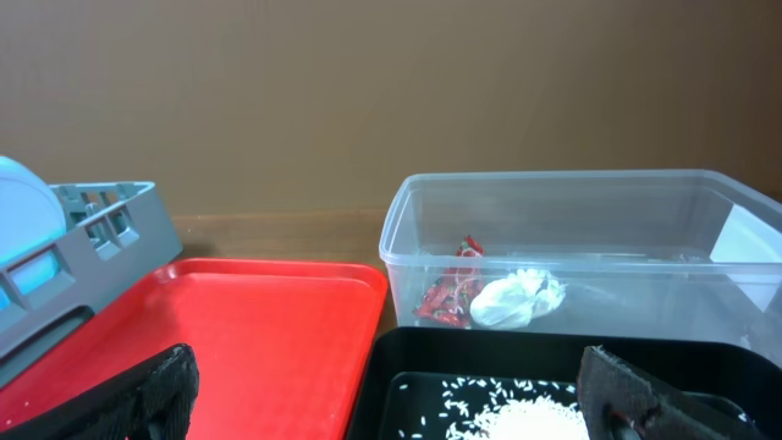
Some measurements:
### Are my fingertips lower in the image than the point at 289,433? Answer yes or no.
no

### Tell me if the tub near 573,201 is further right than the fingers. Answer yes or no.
yes

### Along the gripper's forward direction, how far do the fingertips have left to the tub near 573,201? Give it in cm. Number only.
32.2

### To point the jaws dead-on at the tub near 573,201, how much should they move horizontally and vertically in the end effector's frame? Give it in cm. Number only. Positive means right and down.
(19.7, 8.6)

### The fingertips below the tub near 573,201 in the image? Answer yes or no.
yes

